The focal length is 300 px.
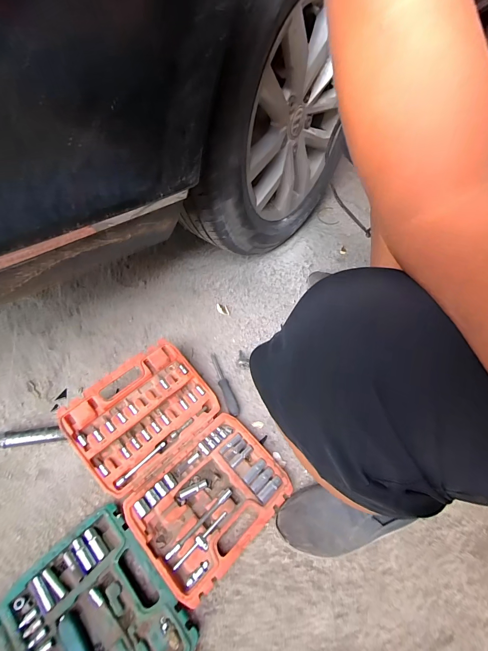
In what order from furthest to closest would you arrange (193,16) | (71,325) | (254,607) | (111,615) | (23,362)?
(71,325)
(23,362)
(254,607)
(111,615)
(193,16)

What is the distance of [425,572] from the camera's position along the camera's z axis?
1.737 ft

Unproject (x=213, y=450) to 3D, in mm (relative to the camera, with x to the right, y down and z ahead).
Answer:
(-60, 245, 594)

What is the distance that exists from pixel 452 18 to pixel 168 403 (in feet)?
2.038

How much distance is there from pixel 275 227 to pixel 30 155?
1.962 feet

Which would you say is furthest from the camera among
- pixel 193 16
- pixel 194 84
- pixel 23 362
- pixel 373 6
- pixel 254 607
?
pixel 23 362

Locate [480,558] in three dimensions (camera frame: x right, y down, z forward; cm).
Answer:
(42.6, 41.9, 54.6)

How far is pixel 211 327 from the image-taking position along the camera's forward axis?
76.5 centimetres

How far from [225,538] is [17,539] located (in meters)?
0.350

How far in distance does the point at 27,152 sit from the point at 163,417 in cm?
47.1

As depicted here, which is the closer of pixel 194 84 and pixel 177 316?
pixel 194 84

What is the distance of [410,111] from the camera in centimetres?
18.0

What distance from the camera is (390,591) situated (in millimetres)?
508

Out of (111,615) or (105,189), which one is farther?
(111,615)

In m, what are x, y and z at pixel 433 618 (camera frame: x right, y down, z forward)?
(0.307, 0.474, 0.491)

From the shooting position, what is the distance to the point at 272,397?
241mm

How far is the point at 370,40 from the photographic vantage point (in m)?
0.178

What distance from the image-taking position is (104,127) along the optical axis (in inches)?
12.78

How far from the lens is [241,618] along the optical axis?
0.503m

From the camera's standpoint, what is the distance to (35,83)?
0.897ft

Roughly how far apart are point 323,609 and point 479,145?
66.8 centimetres

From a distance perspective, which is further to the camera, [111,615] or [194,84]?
[111,615]

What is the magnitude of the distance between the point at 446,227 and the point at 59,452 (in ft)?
2.301
